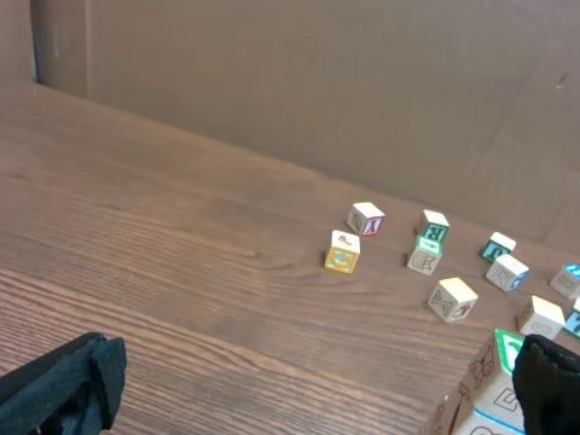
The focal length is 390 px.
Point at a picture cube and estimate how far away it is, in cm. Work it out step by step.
Position in the image: (452, 301)
Endpoints: (437, 315), (465, 284)
Apparent span = sqrt((465 - 437)^2 + (315 - 284)^2) = 42 px
Real span ≈ 4.1 cm
Depth = focal length * real span / apparent span = 390 * 4.1 / 42 = 38.1 cm
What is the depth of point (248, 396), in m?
0.27
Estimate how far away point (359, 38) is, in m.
0.53
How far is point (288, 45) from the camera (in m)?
0.56
